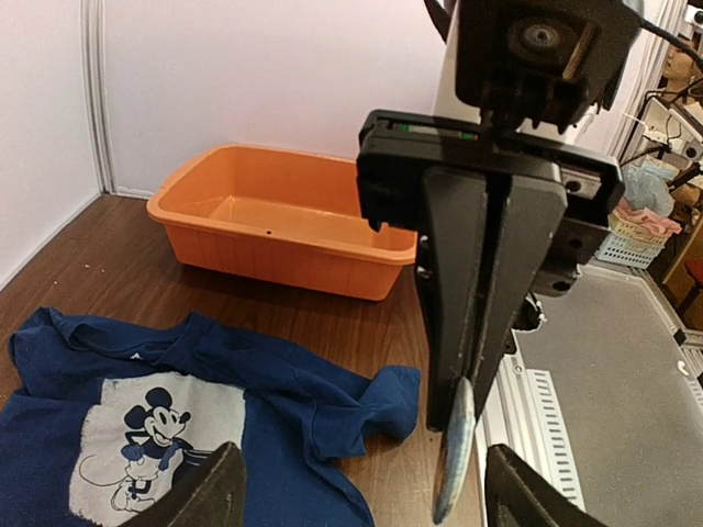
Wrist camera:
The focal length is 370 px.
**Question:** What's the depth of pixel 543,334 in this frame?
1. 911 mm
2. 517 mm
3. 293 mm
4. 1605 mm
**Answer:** 2

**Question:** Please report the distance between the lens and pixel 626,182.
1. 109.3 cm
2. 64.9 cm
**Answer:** 2

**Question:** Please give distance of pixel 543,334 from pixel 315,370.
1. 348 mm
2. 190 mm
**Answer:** 1

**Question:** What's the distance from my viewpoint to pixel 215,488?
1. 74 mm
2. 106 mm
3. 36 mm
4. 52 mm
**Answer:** 1

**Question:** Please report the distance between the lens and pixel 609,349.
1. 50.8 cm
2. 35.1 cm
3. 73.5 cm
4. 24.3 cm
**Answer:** 1

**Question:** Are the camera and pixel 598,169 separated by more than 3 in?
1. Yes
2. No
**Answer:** 1

